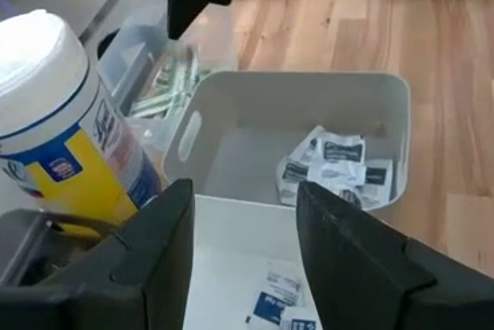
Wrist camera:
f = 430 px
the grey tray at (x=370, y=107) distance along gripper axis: 11.3 inches
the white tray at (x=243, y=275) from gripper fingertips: 10.9 inches
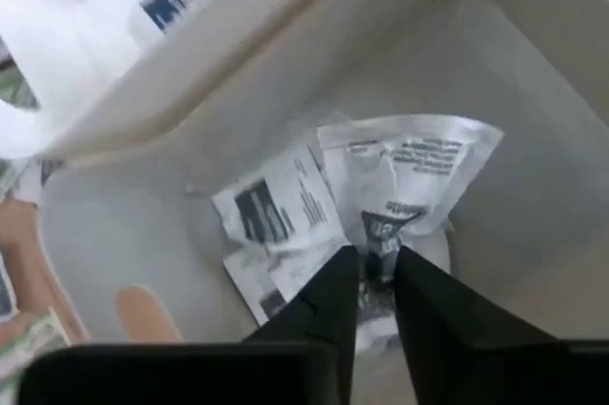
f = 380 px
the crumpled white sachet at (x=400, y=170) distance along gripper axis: 0.4 inches
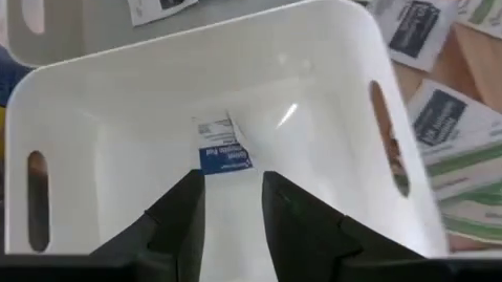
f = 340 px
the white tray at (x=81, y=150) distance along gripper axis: 4.8 inches
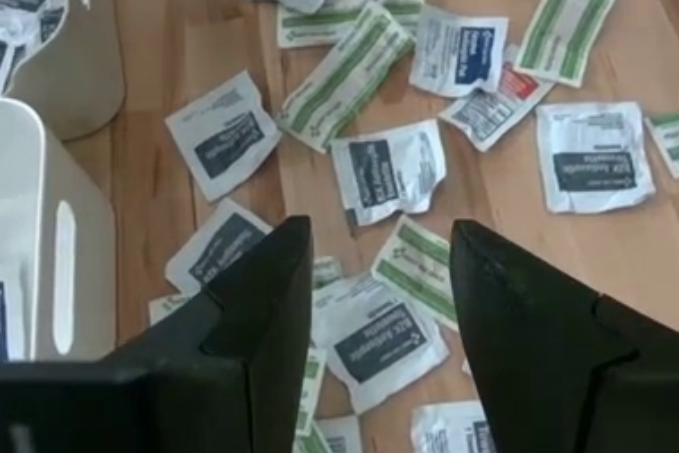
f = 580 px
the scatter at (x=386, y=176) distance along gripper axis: 6.6 inches
